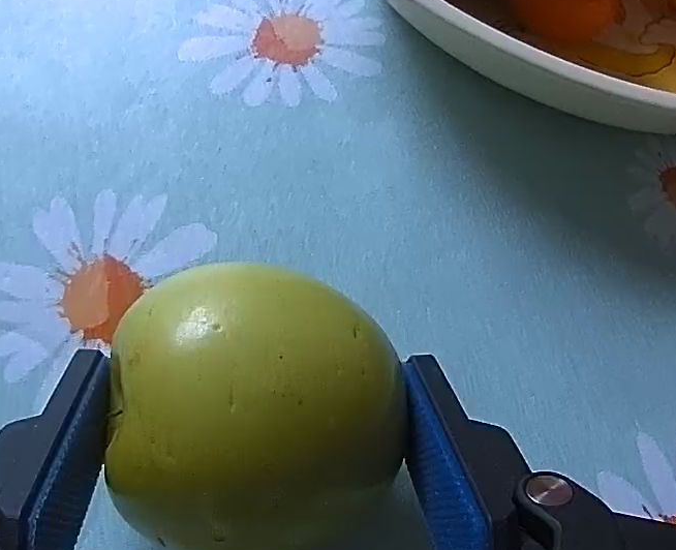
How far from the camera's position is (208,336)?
0.100 meters

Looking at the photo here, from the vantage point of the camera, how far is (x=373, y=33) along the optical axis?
0.187 m

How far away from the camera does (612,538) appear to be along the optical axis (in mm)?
72

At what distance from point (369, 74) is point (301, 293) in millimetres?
96

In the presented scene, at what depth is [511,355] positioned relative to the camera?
0.146 m

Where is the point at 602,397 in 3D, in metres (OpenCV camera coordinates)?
(0.063, 0.030, 0.142)

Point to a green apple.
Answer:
[250,409]

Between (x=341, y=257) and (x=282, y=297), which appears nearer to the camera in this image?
(x=282, y=297)

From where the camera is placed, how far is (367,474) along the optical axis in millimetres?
102

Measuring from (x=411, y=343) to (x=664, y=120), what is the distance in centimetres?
8.5

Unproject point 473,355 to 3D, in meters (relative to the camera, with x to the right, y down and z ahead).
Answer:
(0.032, 0.019, 0.146)

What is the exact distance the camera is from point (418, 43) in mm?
185

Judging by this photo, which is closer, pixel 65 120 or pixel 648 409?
pixel 648 409

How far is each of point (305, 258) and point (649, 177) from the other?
0.335 ft

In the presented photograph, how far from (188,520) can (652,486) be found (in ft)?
0.345

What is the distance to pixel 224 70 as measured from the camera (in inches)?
7.09

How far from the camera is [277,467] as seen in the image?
0.310ft

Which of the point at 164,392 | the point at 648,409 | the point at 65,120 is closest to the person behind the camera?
the point at 164,392
